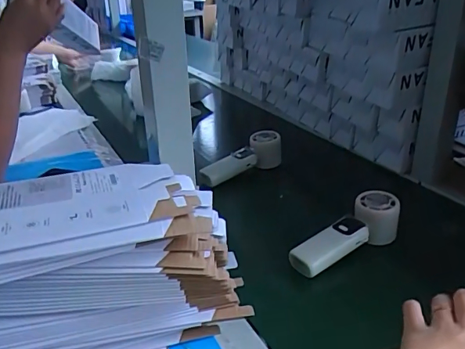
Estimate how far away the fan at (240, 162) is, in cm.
78.7
